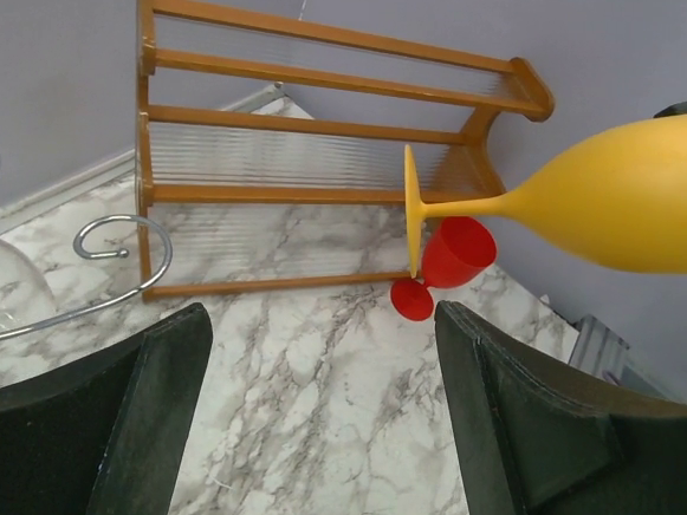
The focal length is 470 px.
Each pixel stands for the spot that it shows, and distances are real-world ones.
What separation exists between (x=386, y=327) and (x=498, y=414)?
593mm

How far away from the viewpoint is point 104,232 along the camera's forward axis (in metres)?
0.611

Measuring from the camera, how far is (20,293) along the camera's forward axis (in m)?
0.515

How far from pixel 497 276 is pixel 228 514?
572 millimetres

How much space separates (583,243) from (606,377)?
0.651 m

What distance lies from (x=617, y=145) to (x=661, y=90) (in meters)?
0.492

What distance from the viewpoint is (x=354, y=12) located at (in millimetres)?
790

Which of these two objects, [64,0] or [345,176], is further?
[345,176]

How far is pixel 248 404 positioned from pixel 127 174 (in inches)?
15.06

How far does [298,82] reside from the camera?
1.487 ft

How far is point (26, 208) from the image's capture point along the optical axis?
0.598m

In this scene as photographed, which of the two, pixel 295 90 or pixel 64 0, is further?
pixel 295 90

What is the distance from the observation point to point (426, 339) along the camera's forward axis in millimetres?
694

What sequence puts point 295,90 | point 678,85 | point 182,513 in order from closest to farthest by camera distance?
1. point 182,513
2. point 678,85
3. point 295,90

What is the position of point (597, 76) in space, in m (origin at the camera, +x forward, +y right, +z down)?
(0.632, 0.352, -0.251)

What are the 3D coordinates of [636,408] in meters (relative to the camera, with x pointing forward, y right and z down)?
(0.064, 0.041, 0.021)

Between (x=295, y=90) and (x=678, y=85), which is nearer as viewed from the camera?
(x=678, y=85)

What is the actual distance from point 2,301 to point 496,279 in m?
0.717

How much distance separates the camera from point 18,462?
0.061 m

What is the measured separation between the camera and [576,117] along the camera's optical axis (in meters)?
0.678

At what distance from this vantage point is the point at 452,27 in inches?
27.96

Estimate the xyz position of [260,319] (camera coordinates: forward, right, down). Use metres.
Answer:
(0.618, -0.110, 0.082)

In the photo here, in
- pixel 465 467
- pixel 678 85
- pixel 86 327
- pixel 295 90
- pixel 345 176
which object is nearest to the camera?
pixel 465 467
